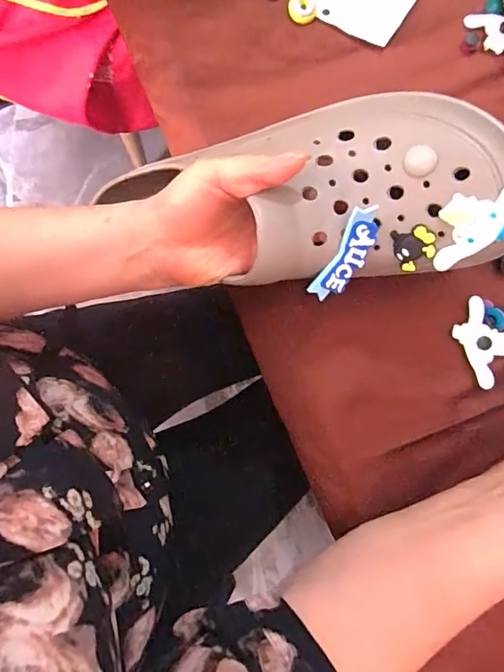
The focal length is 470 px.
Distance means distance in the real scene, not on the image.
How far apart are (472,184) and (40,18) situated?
45.2 cm

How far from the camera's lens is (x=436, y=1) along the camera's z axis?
1.242 feet

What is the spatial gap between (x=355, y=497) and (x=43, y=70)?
51.9 cm

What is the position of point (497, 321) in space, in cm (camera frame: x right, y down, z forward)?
(18.1, -1.3, 34.0)

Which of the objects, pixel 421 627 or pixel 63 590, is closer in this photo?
pixel 63 590

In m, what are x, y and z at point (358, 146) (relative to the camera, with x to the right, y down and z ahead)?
(0.064, -0.115, 0.269)

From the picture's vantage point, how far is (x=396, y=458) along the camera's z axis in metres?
0.335

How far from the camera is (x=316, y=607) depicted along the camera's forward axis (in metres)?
0.296

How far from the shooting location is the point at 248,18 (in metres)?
0.378

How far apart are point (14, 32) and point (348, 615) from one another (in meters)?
0.571

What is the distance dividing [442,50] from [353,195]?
217 mm

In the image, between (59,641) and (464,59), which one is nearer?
(59,641)

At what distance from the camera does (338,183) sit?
0.874ft

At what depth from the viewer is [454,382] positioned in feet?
1.126

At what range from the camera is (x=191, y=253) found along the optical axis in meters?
0.281

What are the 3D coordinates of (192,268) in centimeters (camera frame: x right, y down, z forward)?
(-3.6, -4.4, 28.7)

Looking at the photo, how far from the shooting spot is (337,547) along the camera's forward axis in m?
0.315

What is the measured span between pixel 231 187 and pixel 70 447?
0.550 feet

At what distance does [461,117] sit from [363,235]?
87mm

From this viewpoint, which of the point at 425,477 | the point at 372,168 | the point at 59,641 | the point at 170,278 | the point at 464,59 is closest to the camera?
the point at 59,641

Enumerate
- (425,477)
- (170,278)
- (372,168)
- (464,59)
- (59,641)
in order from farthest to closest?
1. (464,59)
2. (425,477)
3. (170,278)
4. (372,168)
5. (59,641)

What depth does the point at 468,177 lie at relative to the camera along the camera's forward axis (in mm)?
252

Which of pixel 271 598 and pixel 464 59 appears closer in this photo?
pixel 271 598
